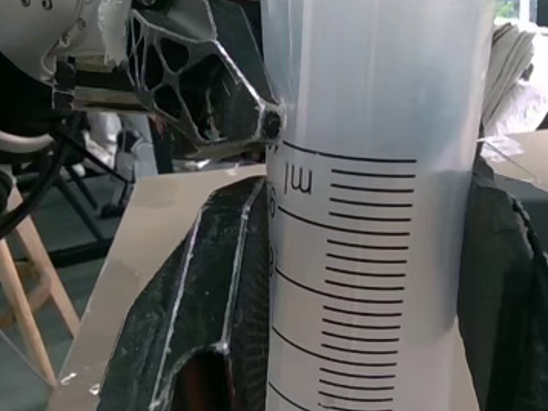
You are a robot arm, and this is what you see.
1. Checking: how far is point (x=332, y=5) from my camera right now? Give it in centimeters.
7.7 cm
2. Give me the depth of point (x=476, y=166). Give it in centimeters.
9.2 cm
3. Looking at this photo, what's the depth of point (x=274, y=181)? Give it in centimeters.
9.1 cm
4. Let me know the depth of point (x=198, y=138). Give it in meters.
0.115 m
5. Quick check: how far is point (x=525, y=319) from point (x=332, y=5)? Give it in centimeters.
4.5 cm
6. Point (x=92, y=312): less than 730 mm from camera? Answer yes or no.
yes
